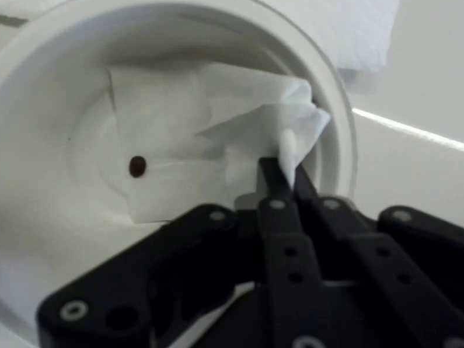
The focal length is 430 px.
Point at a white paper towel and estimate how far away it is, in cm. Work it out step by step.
Location: (210, 115)
Edge pixels: (120, 145), (328, 119)
Size in the image = √((328 - 120)² + (145 - 119)²) = 210 px
Physical size ≈ 8.8 cm
Distance = focal length × physical size / size in the image = 430 × 8.8 / 210 = 18.0 cm
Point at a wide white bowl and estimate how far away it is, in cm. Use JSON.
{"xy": [29, 176], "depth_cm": 18.2}
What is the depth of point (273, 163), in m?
0.161
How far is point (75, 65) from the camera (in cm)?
17.9
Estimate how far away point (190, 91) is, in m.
0.181
